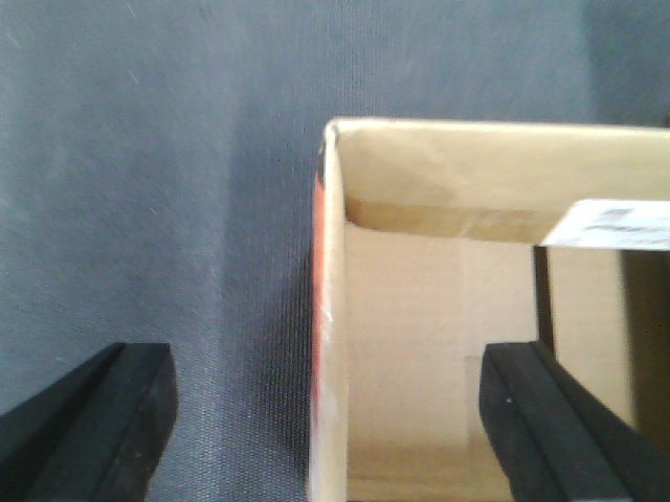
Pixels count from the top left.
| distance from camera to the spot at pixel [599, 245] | 10.5 inches |
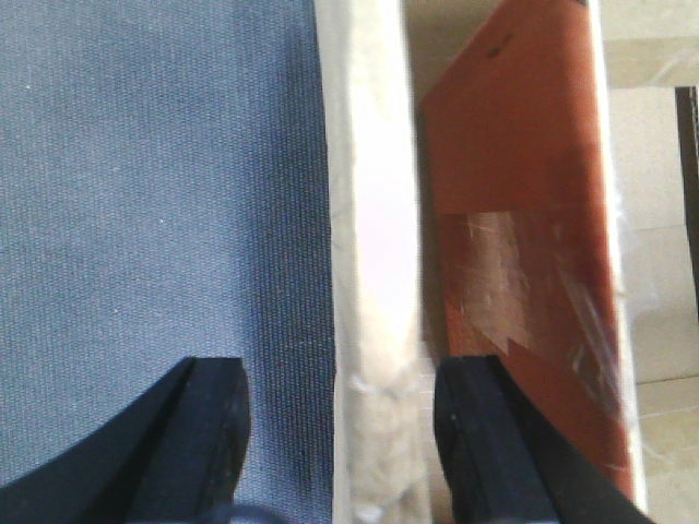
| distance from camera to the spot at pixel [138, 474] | 3.0 inches |
